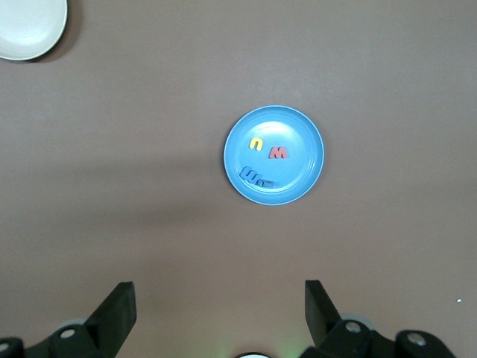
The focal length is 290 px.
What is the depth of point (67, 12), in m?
0.523
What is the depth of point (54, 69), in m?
0.544
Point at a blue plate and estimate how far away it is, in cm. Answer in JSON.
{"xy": [273, 152], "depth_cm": 58.4}
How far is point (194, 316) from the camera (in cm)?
66.2
